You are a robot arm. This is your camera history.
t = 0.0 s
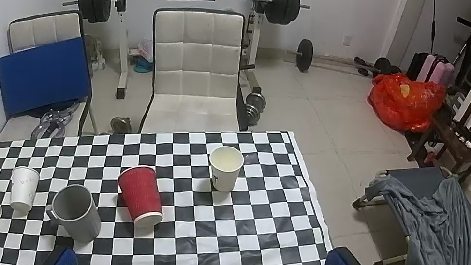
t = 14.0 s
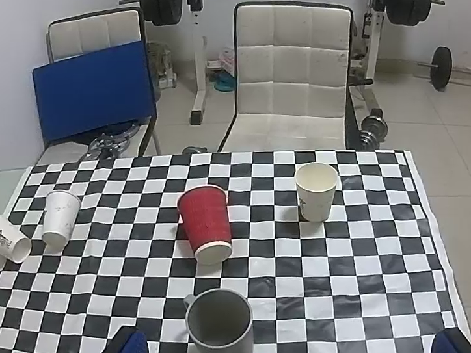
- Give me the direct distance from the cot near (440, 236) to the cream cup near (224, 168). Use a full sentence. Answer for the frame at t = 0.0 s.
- The direct distance between the cot near (440, 236) and the cream cup near (224, 168) works out to 135.6 centimetres.
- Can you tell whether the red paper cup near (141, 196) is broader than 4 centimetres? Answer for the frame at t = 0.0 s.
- yes
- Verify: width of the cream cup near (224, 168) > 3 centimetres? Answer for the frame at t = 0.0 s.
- yes
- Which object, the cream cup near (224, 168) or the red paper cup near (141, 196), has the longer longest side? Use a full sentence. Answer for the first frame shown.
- Physically, out of the red paper cup near (141, 196) and the cream cup near (224, 168), the larger is the red paper cup.
